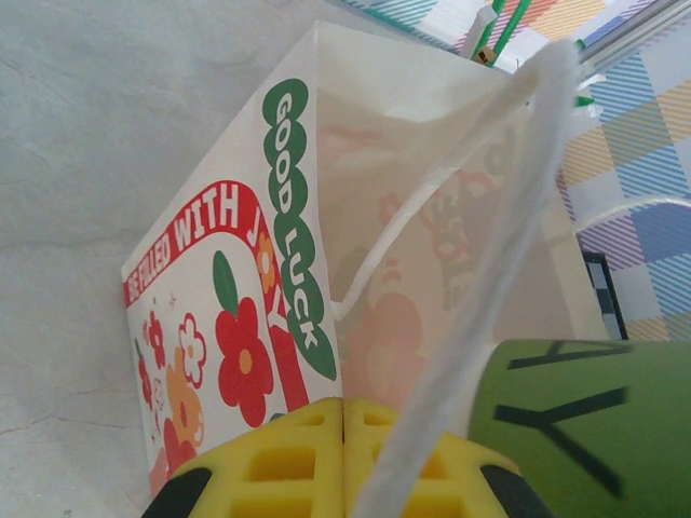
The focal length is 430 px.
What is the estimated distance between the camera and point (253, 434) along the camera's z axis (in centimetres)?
7.3

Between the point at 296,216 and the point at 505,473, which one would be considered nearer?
the point at 505,473

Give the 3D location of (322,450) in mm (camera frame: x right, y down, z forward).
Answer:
(-3, 31, 68)

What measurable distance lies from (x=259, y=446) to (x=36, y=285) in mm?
293

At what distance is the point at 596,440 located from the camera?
0.087 meters

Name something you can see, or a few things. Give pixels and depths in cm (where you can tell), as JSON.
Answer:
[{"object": "green cup", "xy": [583, 420], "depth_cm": 9.0}, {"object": "flower-printed bag", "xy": [239, 324]}]

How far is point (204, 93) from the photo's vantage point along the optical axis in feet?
1.330

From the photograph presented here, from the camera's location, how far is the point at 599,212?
2.496 feet

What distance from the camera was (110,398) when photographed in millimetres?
293

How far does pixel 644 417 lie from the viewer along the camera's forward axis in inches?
3.33

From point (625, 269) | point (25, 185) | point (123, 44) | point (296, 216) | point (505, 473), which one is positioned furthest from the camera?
point (625, 269)

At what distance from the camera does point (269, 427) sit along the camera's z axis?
76 millimetres

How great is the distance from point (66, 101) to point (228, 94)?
14.3 cm

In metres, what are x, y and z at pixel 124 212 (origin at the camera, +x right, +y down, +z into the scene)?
(-0.170, -0.038, 0.334)

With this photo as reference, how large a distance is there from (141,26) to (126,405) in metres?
0.333

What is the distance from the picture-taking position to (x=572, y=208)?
0.799 metres

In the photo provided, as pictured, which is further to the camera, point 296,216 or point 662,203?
point 662,203

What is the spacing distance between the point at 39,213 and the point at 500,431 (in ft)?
1.089
